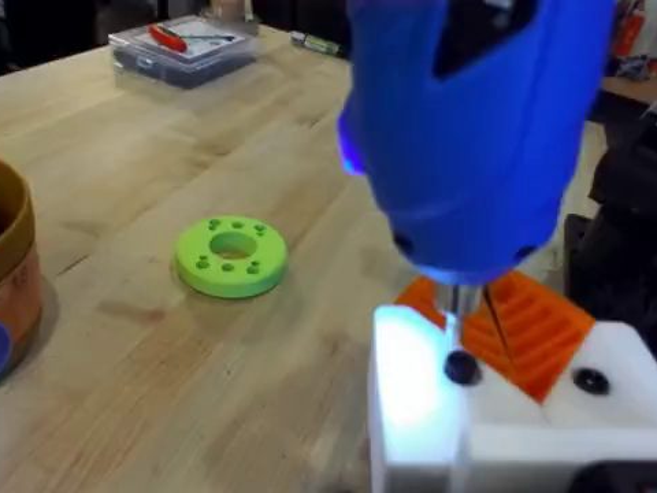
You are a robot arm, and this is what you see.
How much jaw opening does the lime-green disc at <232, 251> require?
3.4 inches

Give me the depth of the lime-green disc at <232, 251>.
16.7 inches

